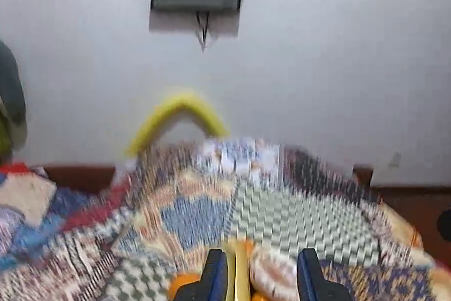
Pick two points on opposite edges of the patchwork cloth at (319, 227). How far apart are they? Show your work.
Actual size: about 26.5 cm
Edge pixels: (232, 212), (375, 238)
Size in pixels = sqrt((375 - 232)^2 + (238 - 212)^2) = 145 px
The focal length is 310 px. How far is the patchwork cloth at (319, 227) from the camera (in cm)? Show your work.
Distance = focal length * actual size / size in pixels = 310 * 26.5 / 145 = 56.7 cm
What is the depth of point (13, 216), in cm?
65.5
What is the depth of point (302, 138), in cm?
162.8
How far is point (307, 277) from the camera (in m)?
0.10
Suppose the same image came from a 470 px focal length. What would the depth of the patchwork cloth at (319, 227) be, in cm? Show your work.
Distance = focal length * actual size / size in pixels = 470 * 26.5 / 145 = 85.9 cm
